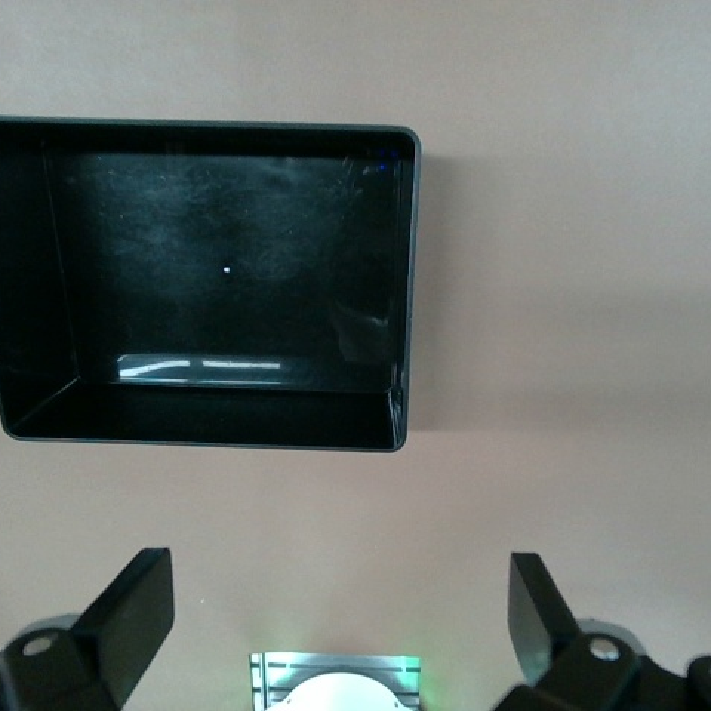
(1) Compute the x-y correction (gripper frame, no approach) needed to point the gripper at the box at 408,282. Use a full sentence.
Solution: Aligning the claw with the box at 408,282 in the gripper's frame takes 3.1 centimetres right and 8.5 centimetres up.
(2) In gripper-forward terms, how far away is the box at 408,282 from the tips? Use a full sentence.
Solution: The axial distance from the jaws to the box at 408,282 is 27.1 centimetres.
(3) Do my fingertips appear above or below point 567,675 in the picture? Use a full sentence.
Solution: The fingertips appear above point 567,675 in the picture.
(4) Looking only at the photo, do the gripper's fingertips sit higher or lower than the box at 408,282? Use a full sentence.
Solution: In the photo, the gripper's fingertips appear lower than the box at 408,282.
